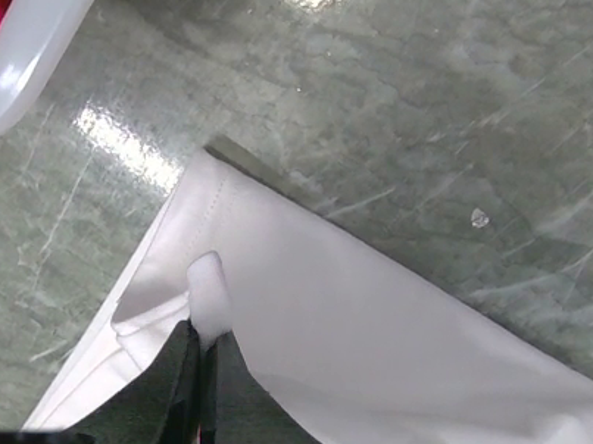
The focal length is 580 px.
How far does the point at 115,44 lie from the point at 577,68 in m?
0.163

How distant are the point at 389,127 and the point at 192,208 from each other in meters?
0.082

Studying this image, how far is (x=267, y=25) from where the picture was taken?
0.211m

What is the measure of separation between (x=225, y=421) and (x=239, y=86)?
0.518 ft

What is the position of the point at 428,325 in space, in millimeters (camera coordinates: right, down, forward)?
(53, 42, 237)

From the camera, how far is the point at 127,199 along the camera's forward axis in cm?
23.5

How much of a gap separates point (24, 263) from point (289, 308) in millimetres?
121

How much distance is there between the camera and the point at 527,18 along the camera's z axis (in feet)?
0.673

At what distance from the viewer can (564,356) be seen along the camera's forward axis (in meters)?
0.240

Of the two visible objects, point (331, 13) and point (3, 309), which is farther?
point (3, 309)

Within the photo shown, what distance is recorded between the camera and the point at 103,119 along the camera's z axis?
22.5 centimetres

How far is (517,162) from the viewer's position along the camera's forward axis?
21.9 cm

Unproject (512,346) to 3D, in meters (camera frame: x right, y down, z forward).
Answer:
(0.086, 0.050, 0.237)

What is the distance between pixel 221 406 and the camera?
0.088 metres

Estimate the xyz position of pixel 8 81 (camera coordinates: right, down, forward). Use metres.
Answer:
(-0.060, -0.029, 0.115)

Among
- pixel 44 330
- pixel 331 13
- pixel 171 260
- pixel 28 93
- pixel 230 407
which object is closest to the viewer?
pixel 230 407

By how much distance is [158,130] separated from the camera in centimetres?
22.5

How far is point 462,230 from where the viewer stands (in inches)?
8.98

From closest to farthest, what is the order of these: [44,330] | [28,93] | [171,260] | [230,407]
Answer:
[230,407], [28,93], [171,260], [44,330]

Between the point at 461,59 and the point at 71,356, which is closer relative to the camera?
the point at 461,59

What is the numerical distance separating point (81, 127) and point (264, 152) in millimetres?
75

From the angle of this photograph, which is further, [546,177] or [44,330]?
[44,330]

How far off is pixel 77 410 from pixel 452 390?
17.4 centimetres
